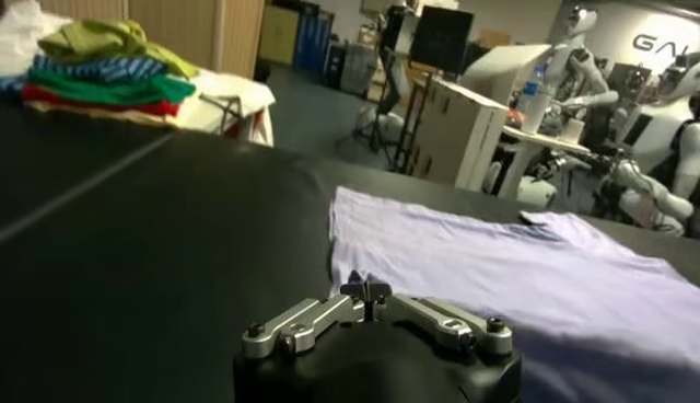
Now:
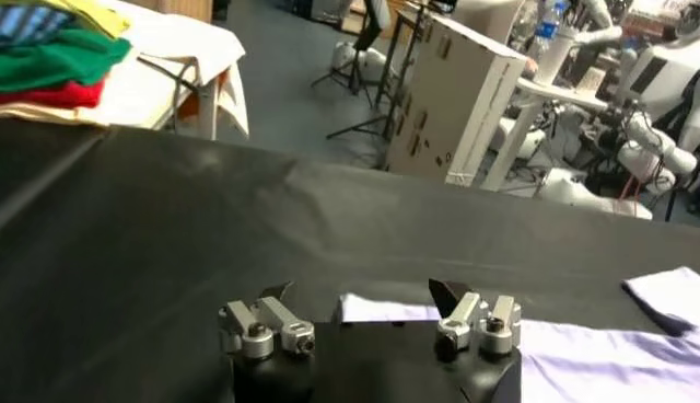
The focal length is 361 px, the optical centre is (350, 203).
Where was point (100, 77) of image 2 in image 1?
[178, 102]
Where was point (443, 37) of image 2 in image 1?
[443, 96]
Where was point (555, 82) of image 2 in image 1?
[541, 131]
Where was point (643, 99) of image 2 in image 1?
[635, 150]
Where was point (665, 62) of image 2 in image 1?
[651, 119]
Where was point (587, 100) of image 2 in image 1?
[570, 145]
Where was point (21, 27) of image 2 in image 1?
[137, 71]
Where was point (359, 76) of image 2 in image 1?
[379, 136]
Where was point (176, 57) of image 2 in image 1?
[225, 96]
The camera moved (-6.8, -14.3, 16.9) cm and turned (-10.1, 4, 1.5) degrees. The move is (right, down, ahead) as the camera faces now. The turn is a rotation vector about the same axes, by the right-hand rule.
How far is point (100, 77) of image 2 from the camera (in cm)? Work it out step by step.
In image 1: (178, 102)
Lens distortion: small
Corrected for the turn = (178, 102) rotated by (10.1, -4, -1.5) degrees = (129, 29)
Disparity in y = 29 - 77 = -48 px
Pixels from centre = 29 - 203 = -174 px
Depth = (focal length · move down - pixels from centre · move ahead) / disparity = (361 · (-14.3) - (-174) · 16.9) / (-48) = (-5162.3 - (-2940.6)) / (-48) = -2221.7 / (-48) = 46.3 cm
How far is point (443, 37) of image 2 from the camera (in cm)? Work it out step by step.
In image 1: (443, 96)
Lens distortion: small
Corrected for the turn = (443, 96) rotated by (10.1, -4, -1.5) degrees = (418, 22)
Disparity in x = 418 - 443 = -25 px
Pixels from centre = 418 - 350 = 68 px
Depth = (focal length · move right - pixels from centre · move ahead) / disparity = (361 · (-6.8) - 68 · 16.9) / (-25) = (-2454.8 - 1149.2) / (-25) = -3604 / (-25) = 144.2 cm
